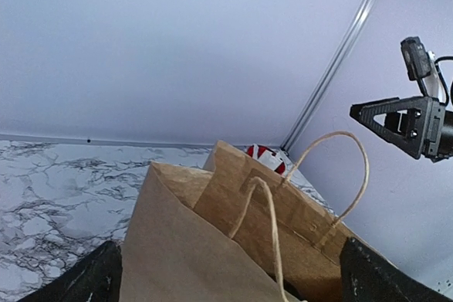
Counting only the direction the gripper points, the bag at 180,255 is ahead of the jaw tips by 0.07 m.
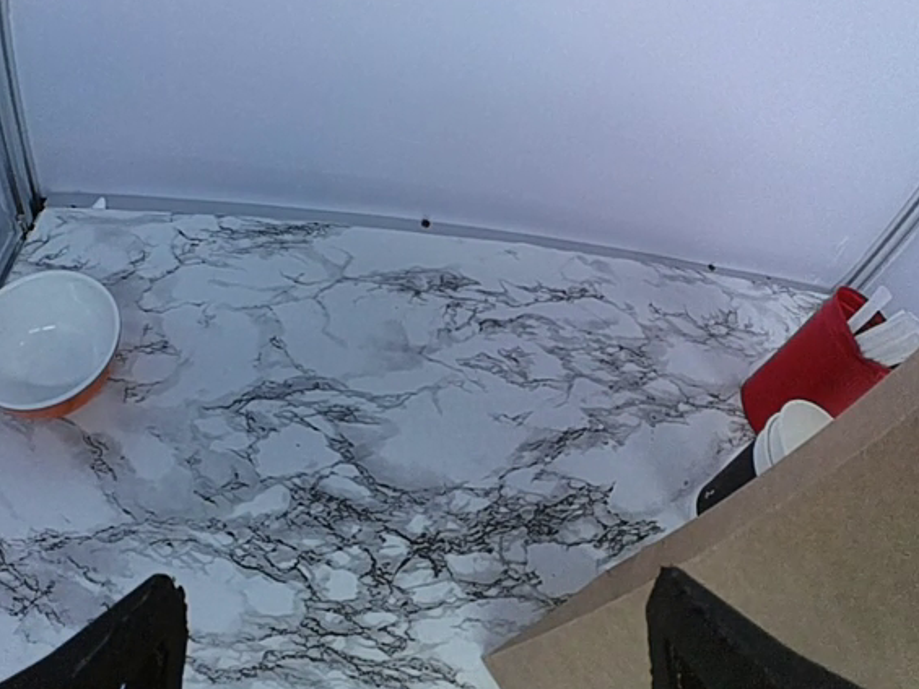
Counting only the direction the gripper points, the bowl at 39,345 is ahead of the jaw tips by 0.24 m.
